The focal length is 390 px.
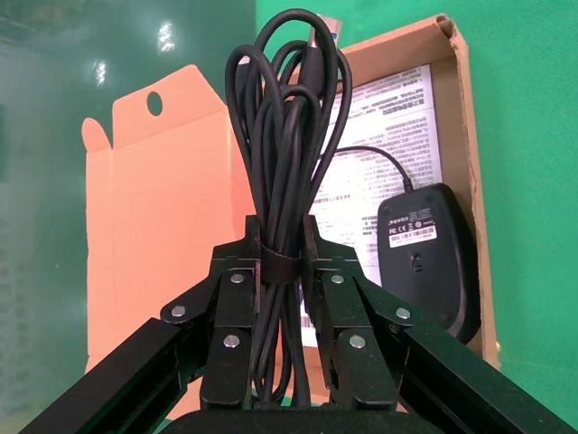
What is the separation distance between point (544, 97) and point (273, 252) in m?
0.202

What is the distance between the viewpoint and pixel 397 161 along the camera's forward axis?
0.959 feet

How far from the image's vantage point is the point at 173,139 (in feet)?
1.412

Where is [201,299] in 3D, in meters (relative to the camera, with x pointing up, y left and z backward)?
(-0.024, 0.026, -0.113)

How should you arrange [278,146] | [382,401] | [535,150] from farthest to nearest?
1. [535,150]
2. [278,146]
3. [382,401]

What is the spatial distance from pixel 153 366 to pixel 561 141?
0.839 ft

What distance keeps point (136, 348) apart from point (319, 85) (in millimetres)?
112

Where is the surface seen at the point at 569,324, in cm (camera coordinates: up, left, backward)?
(-6.1, -15.8, -23.2)

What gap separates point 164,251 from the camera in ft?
1.440

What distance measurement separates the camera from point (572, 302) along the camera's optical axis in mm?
233

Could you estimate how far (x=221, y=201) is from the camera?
15.30 inches

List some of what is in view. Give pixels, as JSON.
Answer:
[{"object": "data cable", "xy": [287, 136]}]

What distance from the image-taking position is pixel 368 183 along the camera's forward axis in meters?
0.308

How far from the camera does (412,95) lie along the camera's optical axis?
0.290 metres

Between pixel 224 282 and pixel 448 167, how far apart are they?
0.206m

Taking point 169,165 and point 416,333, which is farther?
point 169,165

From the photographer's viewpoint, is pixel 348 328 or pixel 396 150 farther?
pixel 396 150

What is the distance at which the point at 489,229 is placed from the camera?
0.858 ft
